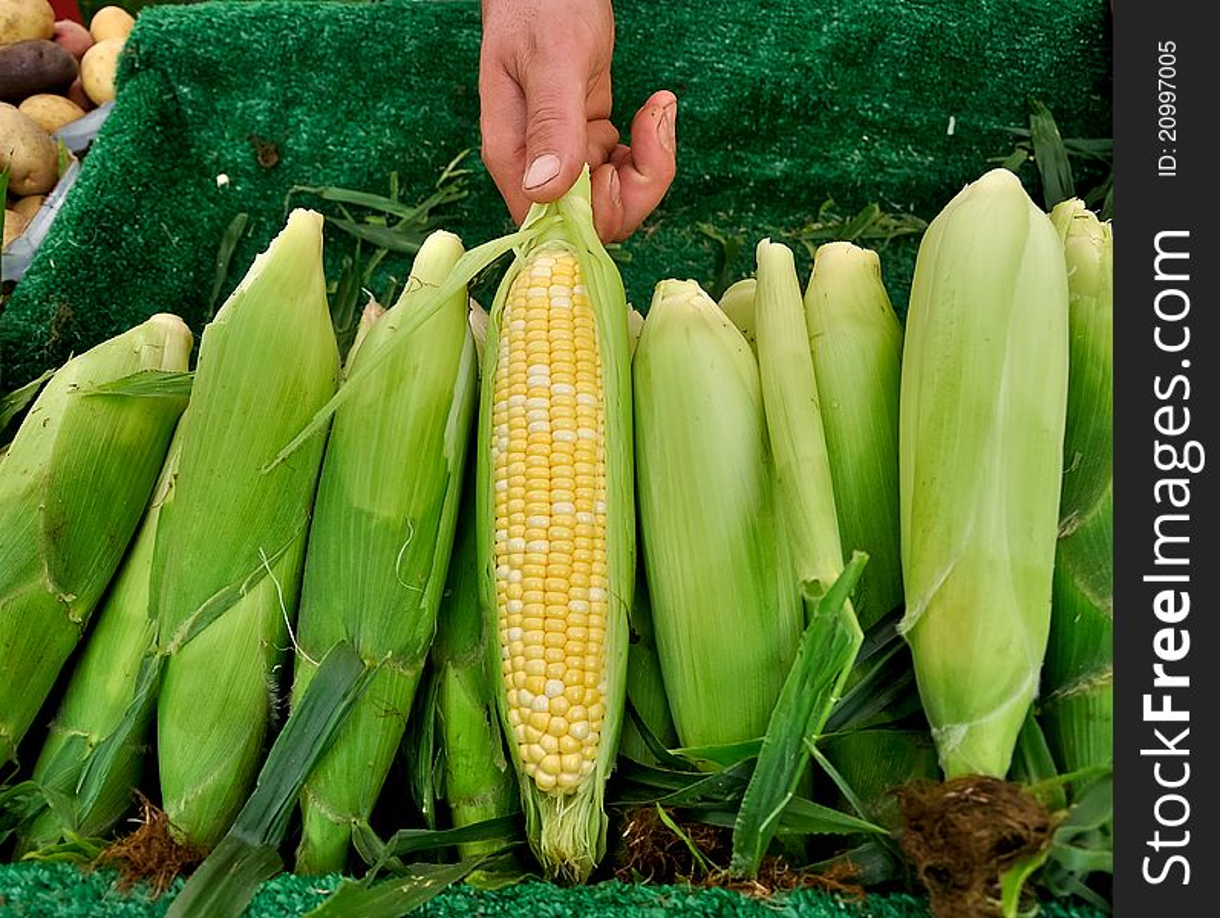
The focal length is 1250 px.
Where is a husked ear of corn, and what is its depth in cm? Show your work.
Location: (557, 525)
Opposite edges: (557, 201), (564, 874)
Span in the image = √((564 - 557)² + (874 - 201)²) = 673 px
Real span ≈ 24.3 cm
Distance = focal length · real span / span in the image = 1250 · 24.3 / 673 = 45.1 cm
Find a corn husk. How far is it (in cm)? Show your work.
Location: (983, 467)
Opposite edges: (969, 770), (997, 169)
Span in the image = √((997 - 969)² + (770 - 169)²) = 602 px
Real span ≈ 20.4 cm
Distance = focal length · real span / span in the image = 1250 · 20.4 / 602 = 42.4 cm
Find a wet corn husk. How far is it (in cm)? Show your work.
Location: (384, 543)
Opposite edges: (325, 869), (440, 231)
Span in the image = √((440 - 325)² + (869 - 231)²) = 648 px
Real span ≈ 24.2 cm
Distance = focal length · real span / span in the image = 1250 · 24.2 / 648 = 46.7 cm
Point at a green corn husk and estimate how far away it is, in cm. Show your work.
Location: (570, 811)
Opposite edges: (570, 878), (582, 175)
Span in the image = √((582 - 570)² + (878 - 175)²) = 703 px
Real span ≈ 25.7 cm
Distance = focal length · real span / span in the image = 1250 · 25.7 / 703 = 45.7 cm
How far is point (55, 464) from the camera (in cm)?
50.0
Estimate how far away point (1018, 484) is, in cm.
41.7
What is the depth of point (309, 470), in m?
0.482
